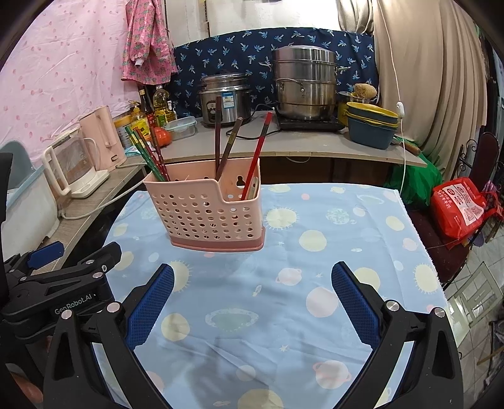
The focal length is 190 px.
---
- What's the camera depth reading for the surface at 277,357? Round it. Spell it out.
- nineteen centimetres
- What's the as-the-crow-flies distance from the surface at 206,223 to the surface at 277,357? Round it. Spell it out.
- twenty-three centimetres
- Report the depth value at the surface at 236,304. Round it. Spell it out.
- twenty-six centimetres
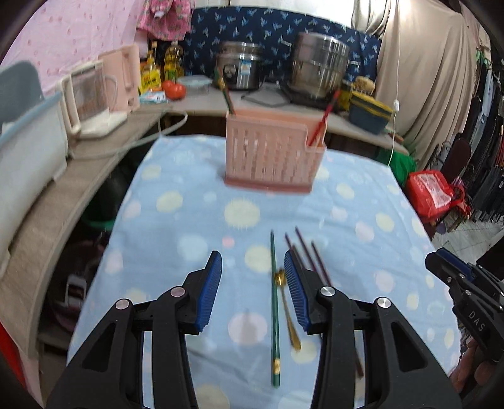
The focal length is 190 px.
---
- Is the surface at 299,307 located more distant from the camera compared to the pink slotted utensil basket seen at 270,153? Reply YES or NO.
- NO
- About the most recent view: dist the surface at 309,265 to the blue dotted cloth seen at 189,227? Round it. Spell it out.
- twenty centimetres
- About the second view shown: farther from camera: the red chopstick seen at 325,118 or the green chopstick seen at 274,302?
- the red chopstick
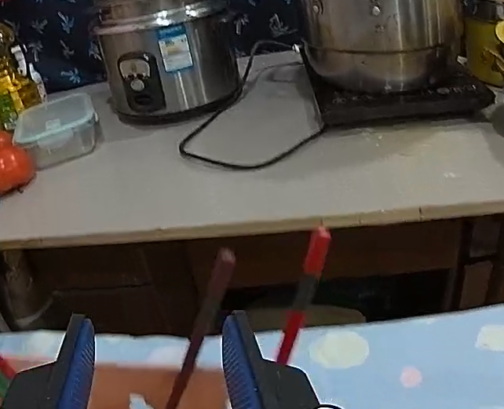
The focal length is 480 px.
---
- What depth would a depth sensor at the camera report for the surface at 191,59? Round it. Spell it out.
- seventy-nine centimetres
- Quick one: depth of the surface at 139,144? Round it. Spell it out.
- seventy-nine centimetres
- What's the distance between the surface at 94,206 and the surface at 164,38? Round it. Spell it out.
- thirty-one centimetres
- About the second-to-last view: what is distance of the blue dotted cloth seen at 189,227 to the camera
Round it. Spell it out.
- thirty-one centimetres
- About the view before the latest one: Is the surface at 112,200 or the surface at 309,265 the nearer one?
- the surface at 309,265
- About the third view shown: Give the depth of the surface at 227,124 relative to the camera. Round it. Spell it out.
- eighty-one centimetres
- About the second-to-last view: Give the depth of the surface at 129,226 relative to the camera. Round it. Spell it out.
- twenty-nine centimetres
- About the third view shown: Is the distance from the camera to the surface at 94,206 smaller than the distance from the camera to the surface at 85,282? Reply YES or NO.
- YES
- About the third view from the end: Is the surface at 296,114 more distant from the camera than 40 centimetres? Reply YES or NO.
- YES
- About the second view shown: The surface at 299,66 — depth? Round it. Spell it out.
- sixty-nine centimetres
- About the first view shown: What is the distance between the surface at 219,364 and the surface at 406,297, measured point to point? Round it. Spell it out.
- twenty-nine centimetres
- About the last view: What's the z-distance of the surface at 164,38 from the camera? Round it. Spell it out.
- seventy-five centimetres
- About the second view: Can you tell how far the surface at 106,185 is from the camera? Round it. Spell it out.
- forty-six centimetres
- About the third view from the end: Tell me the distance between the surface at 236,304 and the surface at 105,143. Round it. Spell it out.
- sixty-seven centimetres
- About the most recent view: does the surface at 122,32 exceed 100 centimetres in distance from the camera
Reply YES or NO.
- NO
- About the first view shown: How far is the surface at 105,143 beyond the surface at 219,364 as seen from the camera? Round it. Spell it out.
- thirty-two centimetres
